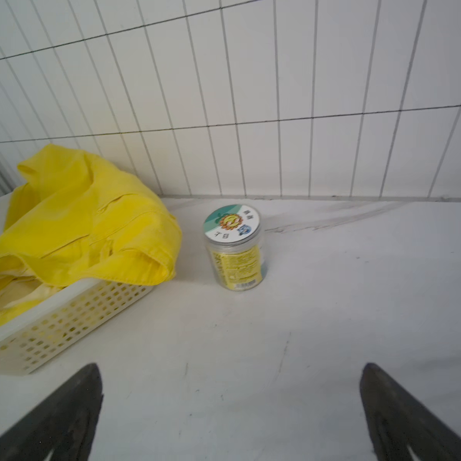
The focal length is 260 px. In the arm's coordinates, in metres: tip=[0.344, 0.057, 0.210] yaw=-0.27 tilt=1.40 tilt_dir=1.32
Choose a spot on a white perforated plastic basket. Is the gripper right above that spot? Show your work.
White perforated plastic basket: pixel (72, 319)
Where the gripper would land: below the image
Error right in the image ≈ -0.209 m
Error up in the image ≈ 0.147 m
Image right, in the arm's axes = (cos(yaw), sin(yaw)) = (cos(-0.27), sin(-0.27)) = (0.964, -0.267)
Image up, in the arm's axes = (-sin(yaw), cos(yaw)) = (0.267, 0.964)
Move = error right × image right + error up × image up = -0.209 × (0.964, -0.267) + 0.147 × (0.267, 0.964) = (-0.162, 0.198) m
New position = tip + move = (0.344, 0.057) + (-0.162, 0.198) = (0.182, 0.255) m
Length of the move = √((-0.162)² + 0.198²) = 0.256 m
Lined up (within 0.02 m)? 0.256 ≥ 0.02, so no
